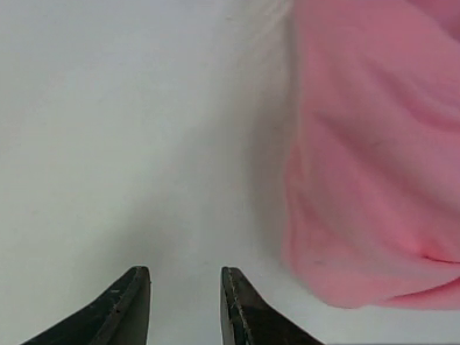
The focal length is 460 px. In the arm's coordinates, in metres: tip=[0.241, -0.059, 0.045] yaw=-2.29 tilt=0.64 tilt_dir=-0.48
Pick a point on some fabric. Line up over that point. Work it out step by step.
Fabric: pixel (427, 176)
Spot straight below the gripper: (206, 236)
Error right in the picture ~ 0.072 m
Error up in the picture ~ 0.034 m
Picture right, in the arm's axes = (cos(yaw), sin(yaw)) = (cos(-2.29), sin(-2.29)) = (-0.659, -0.752)
Picture up, in the arm's axes = (-sin(yaw), cos(yaw)) = (0.752, -0.659)
Move = error right * picture right + error up * picture up = 0.072 * (-0.659, -0.752) + 0.034 * (0.752, -0.659) = (-0.022, -0.077) m
Goal = tip + move = (0.241, -0.059) + (-0.022, -0.077) = (0.219, -0.136) m
Length of the move = sqrt((-0.022)**2 + (-0.077)**2) = 0.080 m
Lined up to begin with (within 0.02 m)? 0.080 >= 0.02, so no
